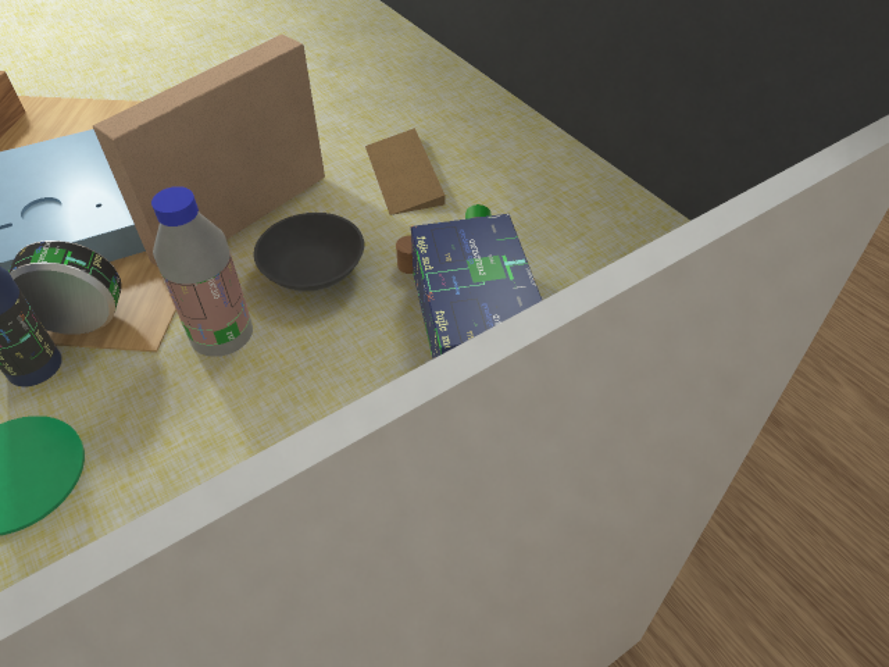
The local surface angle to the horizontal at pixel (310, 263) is 0°.
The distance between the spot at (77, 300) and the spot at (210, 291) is 12.7cm.
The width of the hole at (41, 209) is 3.8cm.
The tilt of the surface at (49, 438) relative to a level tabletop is 0°.
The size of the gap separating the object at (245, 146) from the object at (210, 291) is 6.4cm.
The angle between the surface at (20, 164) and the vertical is 90°.
